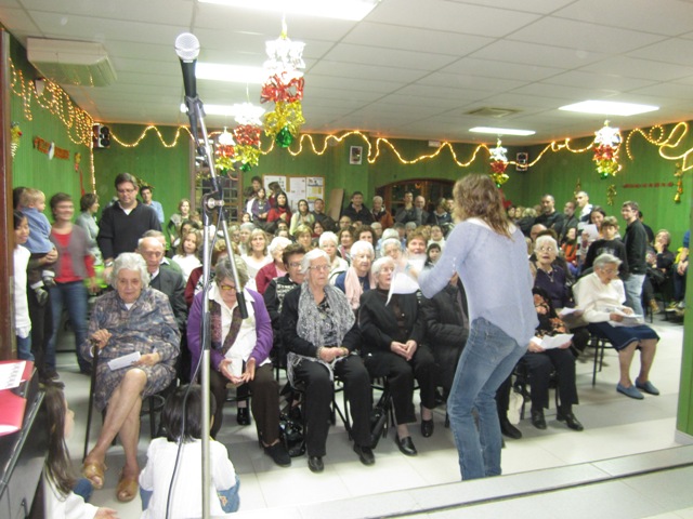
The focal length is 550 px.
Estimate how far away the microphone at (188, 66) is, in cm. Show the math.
Opposite edges: (187, 32), (187, 98)
Real size parallel to the image plane: about 17.5 cm
Size in pixels = 98 - 32 = 66 px
Depth = focal length * real size / size in pixels = 550 * 17.5 / 66 = 145.8 cm
